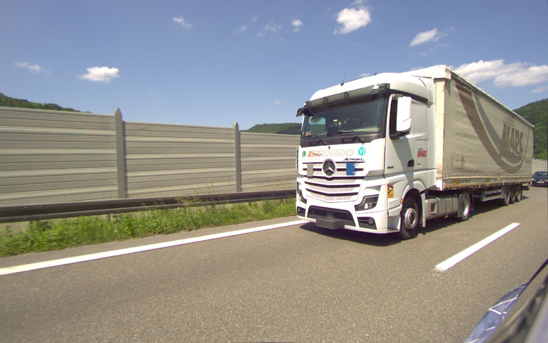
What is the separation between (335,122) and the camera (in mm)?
8110

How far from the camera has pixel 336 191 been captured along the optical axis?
6.33 meters

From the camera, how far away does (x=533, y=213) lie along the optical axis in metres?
9.65

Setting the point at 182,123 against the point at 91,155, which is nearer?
the point at 91,155

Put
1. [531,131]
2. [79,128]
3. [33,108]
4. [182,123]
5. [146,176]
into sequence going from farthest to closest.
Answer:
[531,131] > [182,123] > [146,176] > [79,128] > [33,108]

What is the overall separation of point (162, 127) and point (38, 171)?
3281 mm

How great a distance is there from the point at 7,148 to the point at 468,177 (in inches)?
477

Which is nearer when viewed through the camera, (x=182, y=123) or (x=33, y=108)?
(x=33, y=108)

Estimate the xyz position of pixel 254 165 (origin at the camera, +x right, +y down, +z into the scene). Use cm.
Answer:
(-62, -9, 1122)

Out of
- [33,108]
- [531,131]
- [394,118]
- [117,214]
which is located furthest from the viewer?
[531,131]

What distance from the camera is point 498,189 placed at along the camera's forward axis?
10.9 metres

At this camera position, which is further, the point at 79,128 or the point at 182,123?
the point at 182,123

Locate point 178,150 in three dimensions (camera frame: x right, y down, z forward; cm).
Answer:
(-299, -55, 921)

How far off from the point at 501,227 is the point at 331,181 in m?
4.87

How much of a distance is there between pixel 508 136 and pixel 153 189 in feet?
44.7

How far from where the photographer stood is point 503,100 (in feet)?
35.1

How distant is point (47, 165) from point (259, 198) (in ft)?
18.4

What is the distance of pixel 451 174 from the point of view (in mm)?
7412

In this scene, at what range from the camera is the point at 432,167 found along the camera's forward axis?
22.5 ft

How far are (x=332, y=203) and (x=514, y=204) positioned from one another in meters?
11.0

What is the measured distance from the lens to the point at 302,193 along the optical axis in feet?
24.0

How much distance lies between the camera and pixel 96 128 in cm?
773

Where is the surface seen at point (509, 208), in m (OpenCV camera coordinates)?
(9.23, 1.49, 10.95)
